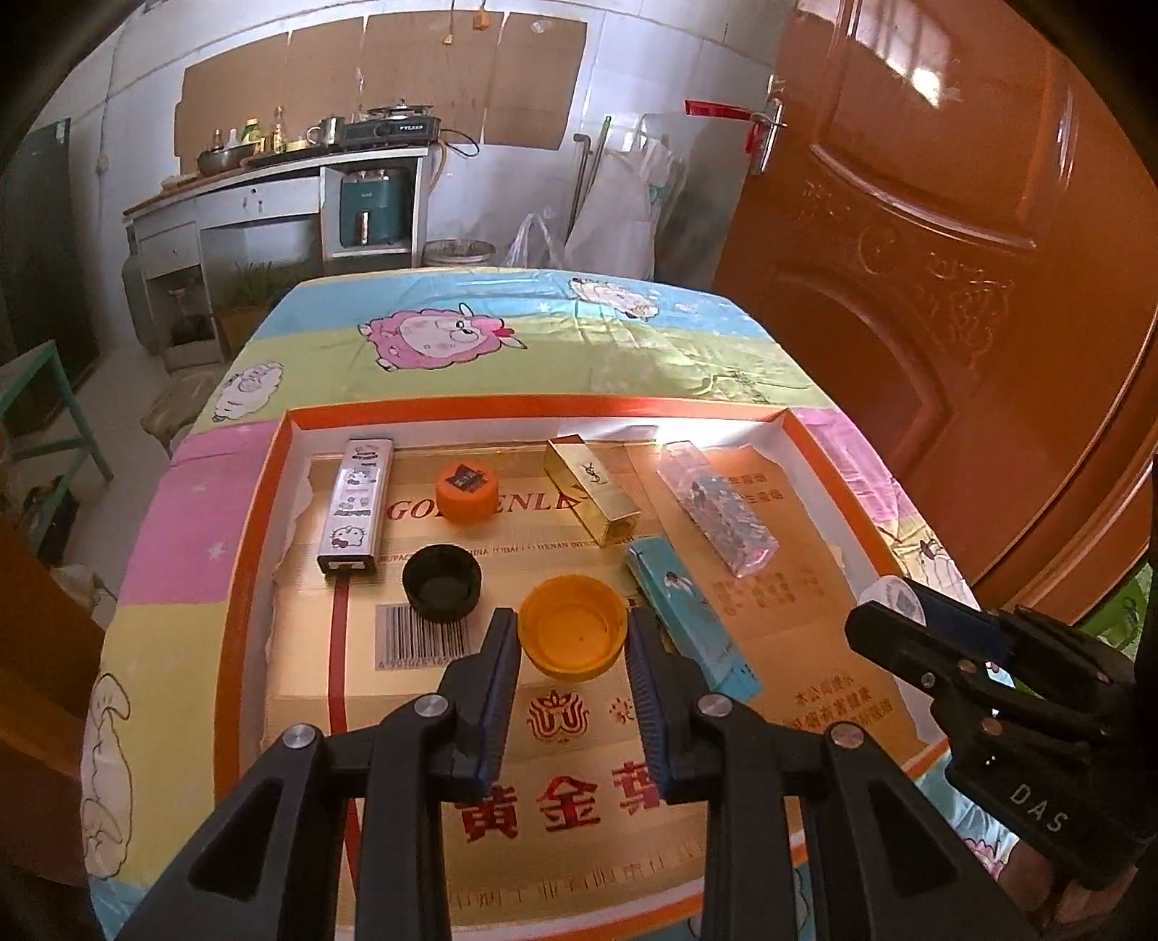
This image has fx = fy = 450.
Relative to the orange cap @ (467, 491), the cartoon cloth @ (464, 341) in camera depth is farther.
the depth move for the orange cap @ (467, 491) to reach the yellow cap @ (574, 635), relative to the camera, is closer
In the frame, the yellow cap @ (574, 635) relative to the white cap @ (894, 598) is on the left.
the cartoon cloth @ (464, 341) is the destination; in depth from the camera, the black cap @ (442, 583) goes farther
Carrying the white cap @ (894, 598) to the teal box @ (688, 616) means a horizontal move to the left in the frame.
Which way the orange cap @ (467, 491) moves to reach the white cap @ (894, 598), left or right in the image: right.
Distance to the camera of the orange-rimmed cardboard tray @ (254, 522), compared with the cartoon cloth @ (464, 341): closer.
In the frame, the white patterned box @ (357, 505) relative to the teal box @ (688, 616) is on the left.
